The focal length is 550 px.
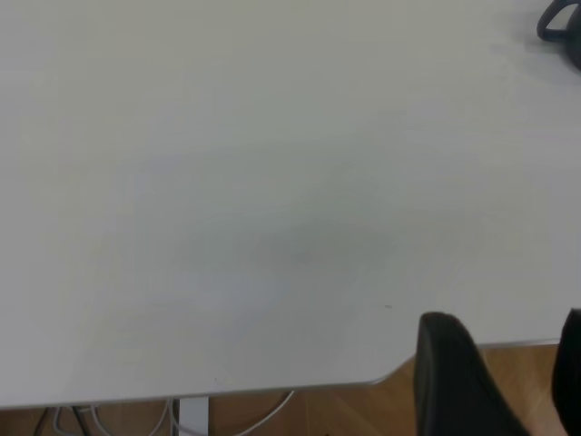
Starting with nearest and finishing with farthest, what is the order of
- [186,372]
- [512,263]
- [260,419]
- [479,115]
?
[186,372] < [512,263] < [479,115] < [260,419]

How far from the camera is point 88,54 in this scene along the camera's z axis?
574 millimetres

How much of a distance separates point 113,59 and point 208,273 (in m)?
0.261

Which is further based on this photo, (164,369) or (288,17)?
(288,17)

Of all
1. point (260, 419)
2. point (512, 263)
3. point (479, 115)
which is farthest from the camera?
point (260, 419)

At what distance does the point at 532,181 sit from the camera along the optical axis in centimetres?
51.3

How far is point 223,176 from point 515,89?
30.5cm

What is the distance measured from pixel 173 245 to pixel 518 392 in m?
1.002

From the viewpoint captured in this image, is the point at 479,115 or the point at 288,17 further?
the point at 288,17

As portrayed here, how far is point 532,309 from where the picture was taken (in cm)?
45.5

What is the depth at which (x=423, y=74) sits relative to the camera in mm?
569

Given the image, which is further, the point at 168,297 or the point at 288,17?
the point at 288,17

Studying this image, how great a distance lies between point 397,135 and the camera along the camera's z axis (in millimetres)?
534

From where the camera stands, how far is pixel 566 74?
0.574 meters

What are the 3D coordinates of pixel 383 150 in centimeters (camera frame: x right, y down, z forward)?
(8.2, -7.0, 52.7)

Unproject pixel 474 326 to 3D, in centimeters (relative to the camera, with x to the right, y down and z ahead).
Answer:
(14.2, 8.2, 44.8)

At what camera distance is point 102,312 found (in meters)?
0.451

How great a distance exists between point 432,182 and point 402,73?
13.1 centimetres

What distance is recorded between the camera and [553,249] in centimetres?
48.1

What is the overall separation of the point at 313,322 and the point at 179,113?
0.245m

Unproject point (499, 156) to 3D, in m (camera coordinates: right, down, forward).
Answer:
(0.190, -0.064, 0.525)

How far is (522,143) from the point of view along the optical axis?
1.748ft

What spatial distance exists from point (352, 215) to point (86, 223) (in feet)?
0.763
